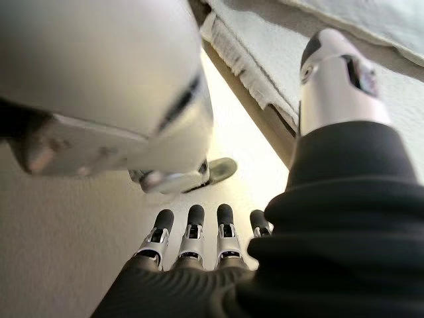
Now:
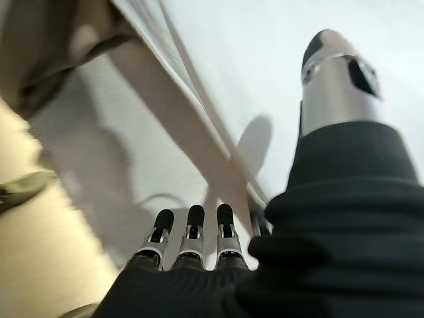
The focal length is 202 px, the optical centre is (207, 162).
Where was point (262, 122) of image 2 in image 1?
out of view
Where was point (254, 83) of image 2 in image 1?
out of view
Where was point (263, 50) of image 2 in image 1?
out of view
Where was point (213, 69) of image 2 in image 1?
out of view
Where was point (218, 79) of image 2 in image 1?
out of view
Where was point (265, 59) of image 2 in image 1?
out of view
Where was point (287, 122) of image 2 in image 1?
out of view
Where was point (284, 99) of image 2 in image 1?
out of view
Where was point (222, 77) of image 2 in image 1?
out of view
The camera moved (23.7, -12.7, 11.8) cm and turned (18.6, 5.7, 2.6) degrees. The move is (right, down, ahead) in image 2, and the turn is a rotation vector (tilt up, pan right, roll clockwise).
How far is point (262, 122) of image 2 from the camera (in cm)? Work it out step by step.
Same point in image 1: out of view, so can't triangulate
Depth by eye ≈ 18.3 cm
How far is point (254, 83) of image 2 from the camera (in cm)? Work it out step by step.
Same point in image 1: out of view, so can't triangulate
Depth by eye ≈ 18.6 cm
